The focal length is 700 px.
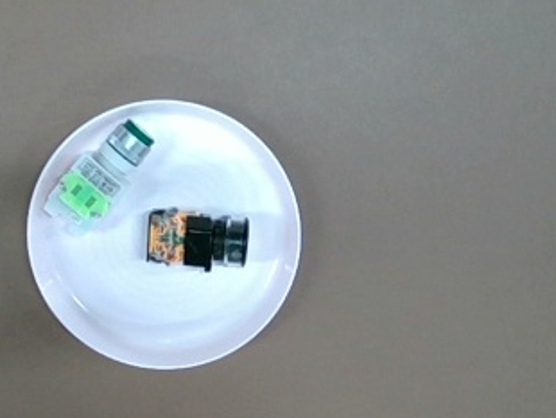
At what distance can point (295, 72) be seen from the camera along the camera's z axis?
0.476m

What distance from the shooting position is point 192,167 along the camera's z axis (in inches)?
18.70

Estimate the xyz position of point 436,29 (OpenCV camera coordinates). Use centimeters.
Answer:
(10.4, -11.9, 48.2)

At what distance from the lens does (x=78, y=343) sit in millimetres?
484

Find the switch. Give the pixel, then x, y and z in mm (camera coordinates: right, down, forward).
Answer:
[196, 239], at (-54, 20, 452)

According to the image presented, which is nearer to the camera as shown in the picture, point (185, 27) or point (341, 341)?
point (185, 27)

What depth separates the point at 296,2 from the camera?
47.0 centimetres

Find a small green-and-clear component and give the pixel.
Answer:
(103, 178)

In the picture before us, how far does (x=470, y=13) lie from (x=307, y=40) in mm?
109

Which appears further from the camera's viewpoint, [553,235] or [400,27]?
[553,235]

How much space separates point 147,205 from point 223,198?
5.2 cm

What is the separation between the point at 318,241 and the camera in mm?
494

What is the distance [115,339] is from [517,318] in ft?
0.945

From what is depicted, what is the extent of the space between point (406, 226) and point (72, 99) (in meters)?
0.247

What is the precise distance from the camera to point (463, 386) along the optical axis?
52.0 cm

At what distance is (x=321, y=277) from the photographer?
1.633 feet

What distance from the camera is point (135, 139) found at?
0.442 m

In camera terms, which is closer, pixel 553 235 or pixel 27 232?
pixel 27 232

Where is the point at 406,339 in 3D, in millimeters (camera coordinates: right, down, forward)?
(91, 95, 510)
